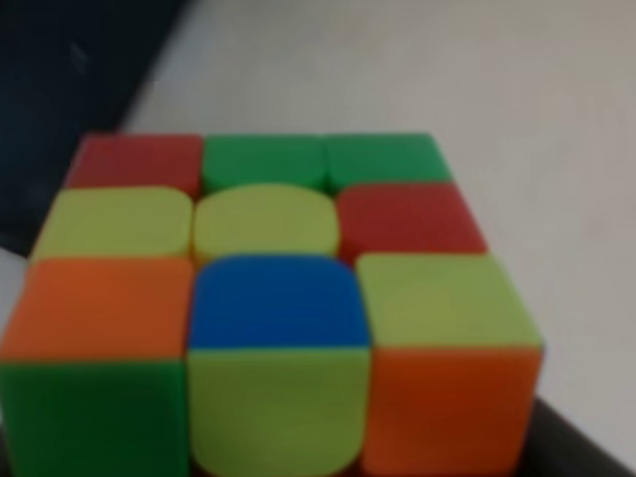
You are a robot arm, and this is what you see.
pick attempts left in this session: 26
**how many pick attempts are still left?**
26 attempts

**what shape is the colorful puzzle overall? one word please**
cube

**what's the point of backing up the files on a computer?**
it keeps a spare copy so you don't lose your files if the computer breaks or something gets deleted.

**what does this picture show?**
it's a blurry close-up of a mixed-up puzzle cube with green, red, yellow, orange and blue tiles against a pale background.

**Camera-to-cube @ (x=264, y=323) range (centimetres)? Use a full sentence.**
Seen from the camera, the cube @ (x=264, y=323) lies at a depth of 8.5 cm.

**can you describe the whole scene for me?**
a scrambled puzzle cube with colored tiles fills much of the view, sitting in front of a plain pale surface. there's something dark in the upper left and more dark shapes along the bottom edge. the picture is a bit blurry.

